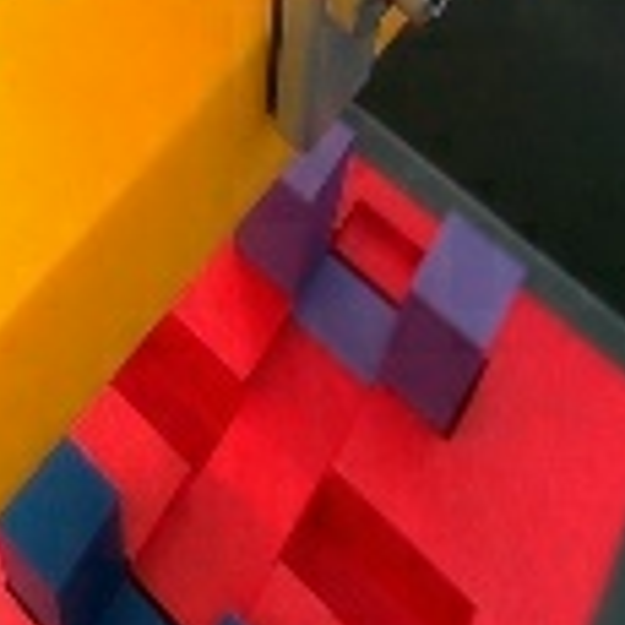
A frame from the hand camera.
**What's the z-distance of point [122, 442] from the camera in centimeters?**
32.0 cm.

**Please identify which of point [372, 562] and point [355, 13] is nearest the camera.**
Point [355, 13].

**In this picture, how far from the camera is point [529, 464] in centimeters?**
34.3 cm.

